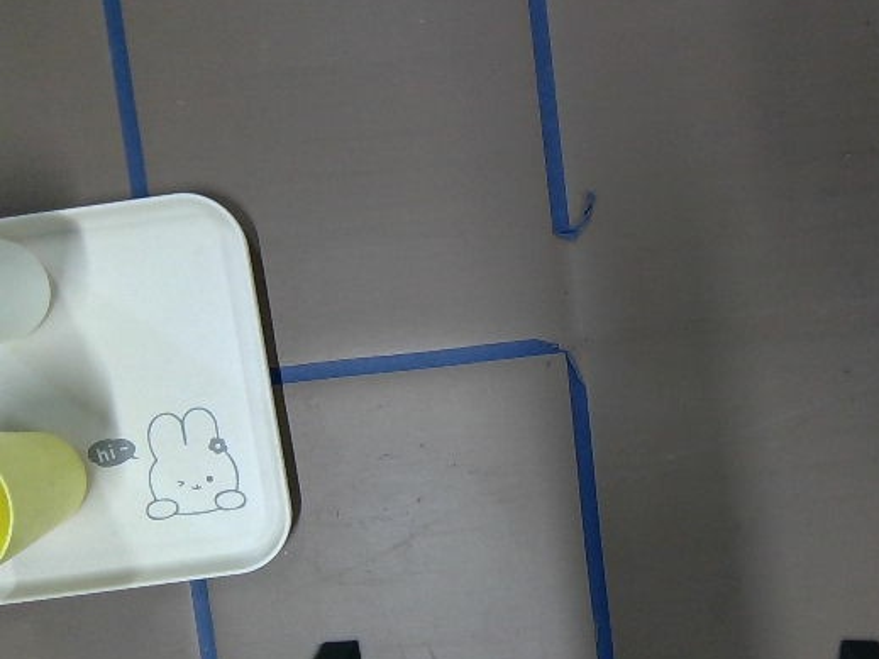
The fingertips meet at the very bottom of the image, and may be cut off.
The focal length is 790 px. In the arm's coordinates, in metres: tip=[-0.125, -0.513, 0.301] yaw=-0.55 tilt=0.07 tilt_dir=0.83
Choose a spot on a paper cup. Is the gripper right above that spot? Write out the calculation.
Paper cup: pixel (43, 473)
Going straight down, the gripper lands at: (564, 450)
Error right in the image ≈ -0.286 m
Error up in the image ≈ -0.001 m
Image right, in the arm's axes = (cos(yaw), sin(yaw)) = (cos(-0.55), sin(-0.55)) = (0.853, -0.523)
Image up, in the arm's axes = (-sin(yaw), cos(yaw)) = (0.523, 0.853)
Move = error right * image right + error up * image up = -0.286 * (0.853, -0.523) + (-0.001) * (0.523, 0.853) = (-0.244, 0.149) m
Goal = tip + move = (-0.125, -0.513) + (-0.244, 0.149) = (-0.369, -0.364) m
Length of the move = sqrt((-0.244)^2 + 0.149^2) = 0.286 m
Lined up (within 0.02 m)? 0.286 >= 0.02, so no
